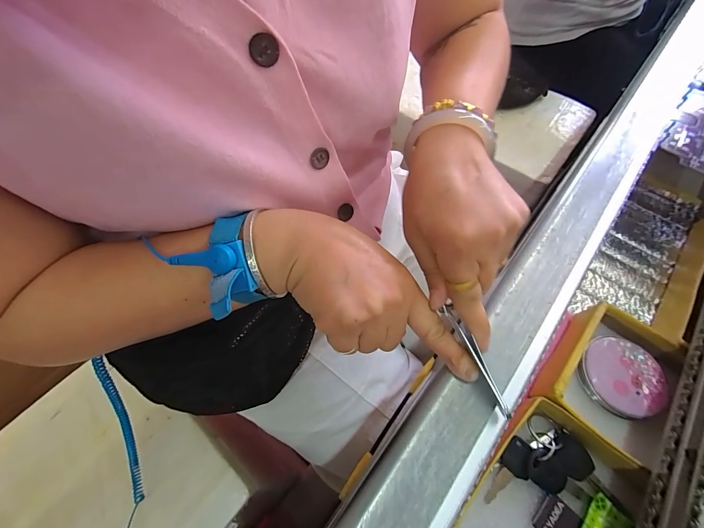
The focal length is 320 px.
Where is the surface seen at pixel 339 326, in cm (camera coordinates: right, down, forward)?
(-0.7, 3.4, 17.3)

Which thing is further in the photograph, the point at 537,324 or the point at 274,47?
the point at 537,324

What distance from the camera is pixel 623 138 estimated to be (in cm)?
33.1

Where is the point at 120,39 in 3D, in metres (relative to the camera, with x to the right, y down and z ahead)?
(-0.097, -0.094, 0.134)

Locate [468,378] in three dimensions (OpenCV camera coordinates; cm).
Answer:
(7.3, 7.2, 19.9)

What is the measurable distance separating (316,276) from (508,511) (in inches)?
9.29

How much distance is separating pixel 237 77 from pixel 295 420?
12.72 inches

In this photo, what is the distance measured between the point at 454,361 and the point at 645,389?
20.6 centimetres

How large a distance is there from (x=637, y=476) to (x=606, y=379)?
0.071 metres

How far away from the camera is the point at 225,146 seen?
0.169 m

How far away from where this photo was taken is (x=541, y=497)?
245 millimetres

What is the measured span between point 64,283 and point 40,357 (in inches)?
2.25

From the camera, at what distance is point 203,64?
0.153m

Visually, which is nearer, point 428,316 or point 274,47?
point 274,47

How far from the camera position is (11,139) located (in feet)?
0.457

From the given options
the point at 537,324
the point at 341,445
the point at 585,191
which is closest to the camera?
the point at 537,324

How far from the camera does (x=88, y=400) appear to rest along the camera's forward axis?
404 mm

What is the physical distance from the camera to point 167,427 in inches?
15.12

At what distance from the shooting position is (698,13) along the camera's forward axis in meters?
0.511

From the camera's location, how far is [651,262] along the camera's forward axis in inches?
14.78

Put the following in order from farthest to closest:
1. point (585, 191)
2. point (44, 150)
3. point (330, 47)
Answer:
point (585, 191) → point (330, 47) → point (44, 150)

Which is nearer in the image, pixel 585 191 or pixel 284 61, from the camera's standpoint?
pixel 284 61

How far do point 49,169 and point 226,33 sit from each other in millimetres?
108
